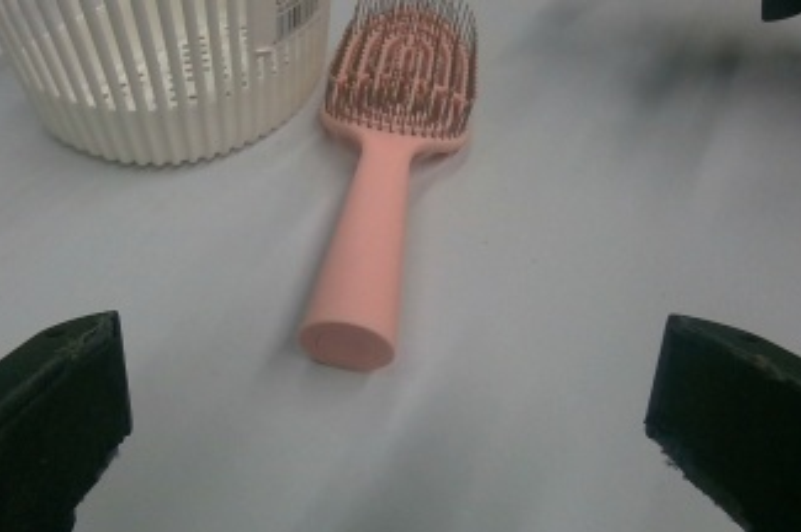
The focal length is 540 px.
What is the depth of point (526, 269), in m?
0.22
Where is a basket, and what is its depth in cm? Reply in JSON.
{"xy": [154, 65], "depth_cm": 19.2}
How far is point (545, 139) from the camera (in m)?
0.27
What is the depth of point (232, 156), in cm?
24.3
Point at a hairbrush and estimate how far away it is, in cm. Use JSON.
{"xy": [373, 235], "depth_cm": 18.8}
